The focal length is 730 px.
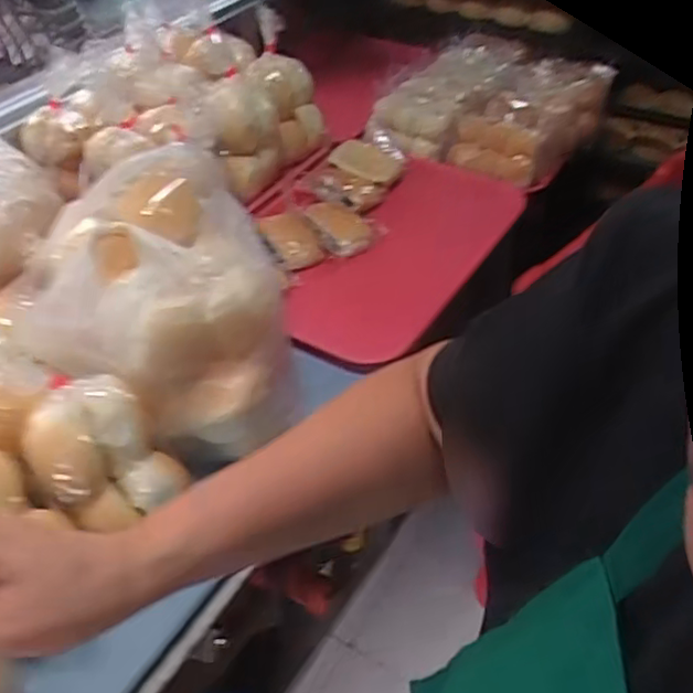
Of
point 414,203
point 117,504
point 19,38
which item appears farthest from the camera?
point 19,38

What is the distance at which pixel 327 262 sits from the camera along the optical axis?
3.043 ft

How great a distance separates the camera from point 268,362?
0.67 meters

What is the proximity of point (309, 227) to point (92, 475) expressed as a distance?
48.4cm

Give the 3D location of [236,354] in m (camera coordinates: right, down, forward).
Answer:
(-0.100, 0.008, 0.663)

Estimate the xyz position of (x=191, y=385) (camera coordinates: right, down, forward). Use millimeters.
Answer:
(-139, 35, 651)

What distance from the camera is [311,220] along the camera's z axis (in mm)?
963

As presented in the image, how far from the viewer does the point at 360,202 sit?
1.01m

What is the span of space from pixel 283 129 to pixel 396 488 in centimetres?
78.0

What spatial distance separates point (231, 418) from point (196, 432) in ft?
0.11

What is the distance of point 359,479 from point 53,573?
6.46 inches

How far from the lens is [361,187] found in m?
1.02

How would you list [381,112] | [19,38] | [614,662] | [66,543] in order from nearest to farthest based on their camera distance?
[614,662]
[66,543]
[381,112]
[19,38]

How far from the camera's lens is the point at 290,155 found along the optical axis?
1081mm

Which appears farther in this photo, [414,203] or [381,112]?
[381,112]

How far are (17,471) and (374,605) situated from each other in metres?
0.90

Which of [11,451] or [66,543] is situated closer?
[66,543]

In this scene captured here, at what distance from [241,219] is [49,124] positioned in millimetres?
418

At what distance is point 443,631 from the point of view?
4.430ft

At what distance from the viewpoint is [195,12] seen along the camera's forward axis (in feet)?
3.94

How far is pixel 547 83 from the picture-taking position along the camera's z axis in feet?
3.80

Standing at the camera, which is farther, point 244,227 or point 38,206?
point 38,206

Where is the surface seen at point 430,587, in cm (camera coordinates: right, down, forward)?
(15.7, 45.0, 135.6)
